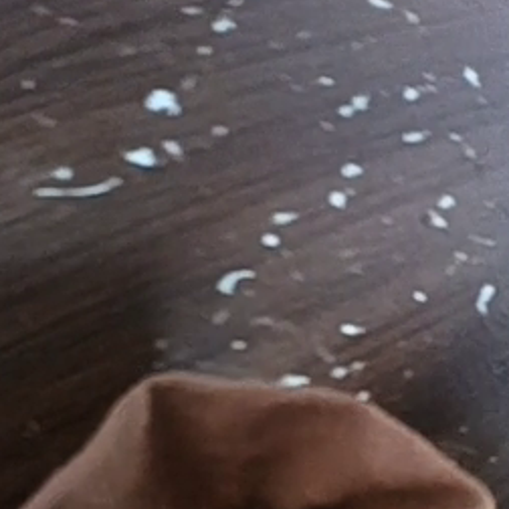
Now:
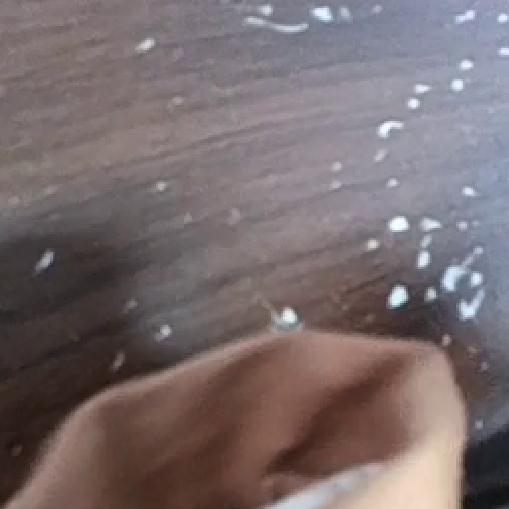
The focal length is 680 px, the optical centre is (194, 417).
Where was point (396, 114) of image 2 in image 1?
[247, 259]
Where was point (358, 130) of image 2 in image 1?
[196, 290]
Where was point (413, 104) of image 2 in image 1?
[269, 241]
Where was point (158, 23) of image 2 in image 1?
out of view
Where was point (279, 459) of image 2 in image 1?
moved
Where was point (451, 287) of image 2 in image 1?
hidden
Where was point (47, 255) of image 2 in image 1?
out of view
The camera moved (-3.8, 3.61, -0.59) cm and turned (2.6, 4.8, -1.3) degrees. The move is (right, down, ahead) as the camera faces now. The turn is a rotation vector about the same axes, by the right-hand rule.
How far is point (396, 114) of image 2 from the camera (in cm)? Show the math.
In image 1: (247, 259)
Lens distortion: too large to triangulate
Depth by eye ≈ 11.4 cm
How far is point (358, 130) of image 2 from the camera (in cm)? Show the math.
In image 1: (196, 290)
Lens distortion: too large to triangulate
Depth by eye ≈ 11.0 cm
